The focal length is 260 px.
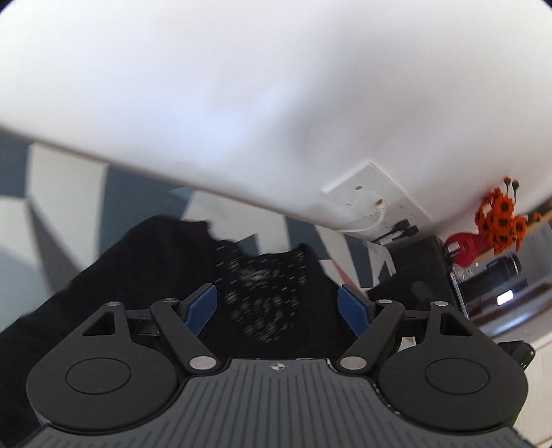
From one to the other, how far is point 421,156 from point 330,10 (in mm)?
297

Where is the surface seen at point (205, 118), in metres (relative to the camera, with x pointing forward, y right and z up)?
(0.236, -0.072, 0.110)

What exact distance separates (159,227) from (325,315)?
22.6cm

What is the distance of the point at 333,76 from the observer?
0.221 m

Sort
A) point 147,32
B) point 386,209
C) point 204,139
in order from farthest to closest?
point 386,209 > point 204,139 > point 147,32

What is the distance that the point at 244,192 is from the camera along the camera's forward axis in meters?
0.356

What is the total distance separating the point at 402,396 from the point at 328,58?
0.831 feet

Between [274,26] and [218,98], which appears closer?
[274,26]

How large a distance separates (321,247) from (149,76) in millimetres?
359

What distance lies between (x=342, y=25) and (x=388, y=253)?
63.9cm

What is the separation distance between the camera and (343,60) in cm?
20.4

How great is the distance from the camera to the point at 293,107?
24.9 centimetres

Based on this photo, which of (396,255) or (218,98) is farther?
(396,255)

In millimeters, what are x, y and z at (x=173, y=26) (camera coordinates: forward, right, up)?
(143, -81, 157)

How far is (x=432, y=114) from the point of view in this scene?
28.3 centimetres

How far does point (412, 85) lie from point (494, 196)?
56.4 cm

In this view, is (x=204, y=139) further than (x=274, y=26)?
Yes

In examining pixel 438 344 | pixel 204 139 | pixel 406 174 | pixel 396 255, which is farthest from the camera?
pixel 396 255

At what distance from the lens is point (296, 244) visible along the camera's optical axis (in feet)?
1.270

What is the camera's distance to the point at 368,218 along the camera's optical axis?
518mm

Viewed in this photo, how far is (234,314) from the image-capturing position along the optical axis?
0.239 metres

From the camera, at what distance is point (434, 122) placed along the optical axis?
29.8cm

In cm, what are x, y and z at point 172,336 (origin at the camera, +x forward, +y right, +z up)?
(7.1, -3.3, -3.5)
